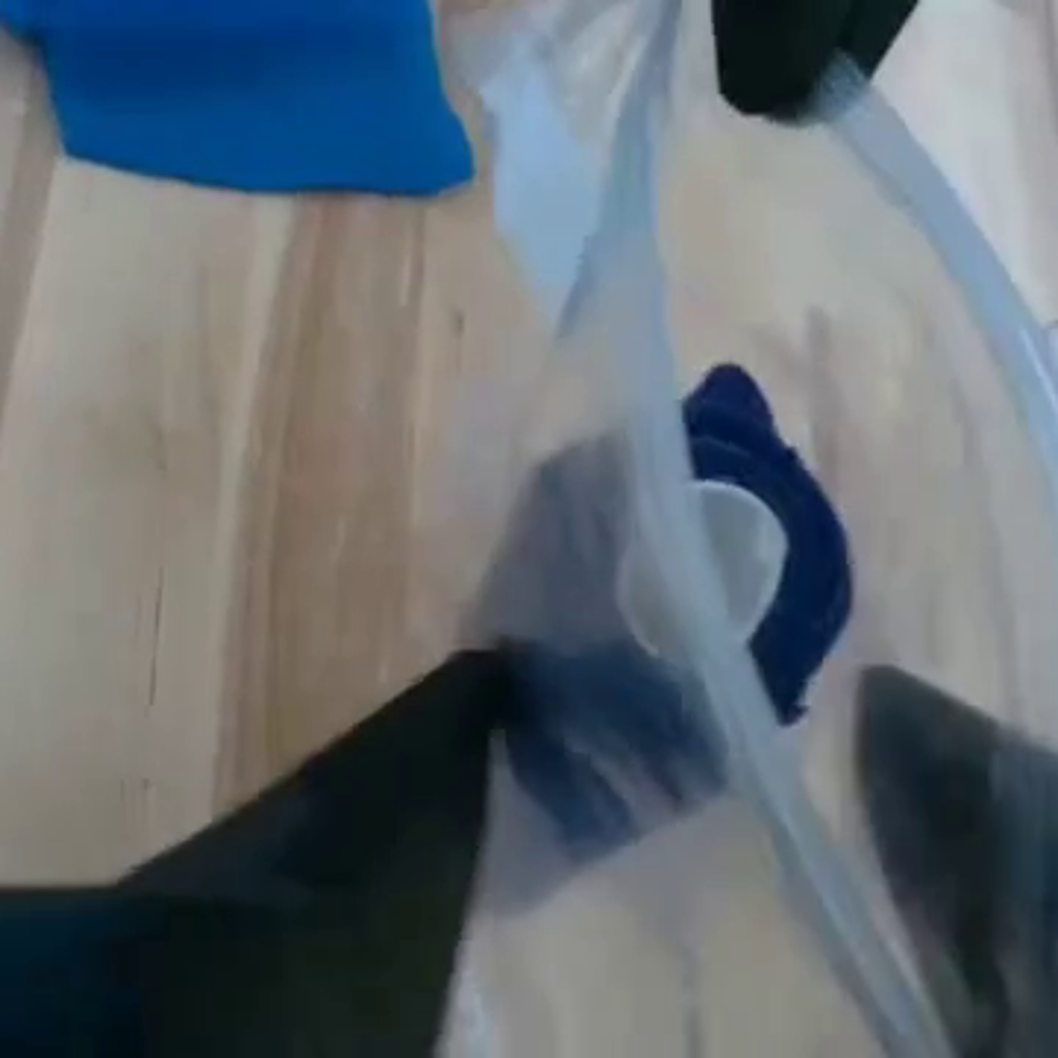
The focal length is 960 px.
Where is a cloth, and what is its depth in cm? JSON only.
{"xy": [224, 92], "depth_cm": 23.1}
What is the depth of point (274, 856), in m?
0.06
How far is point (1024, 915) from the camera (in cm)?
7.3
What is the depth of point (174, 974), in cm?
3.8
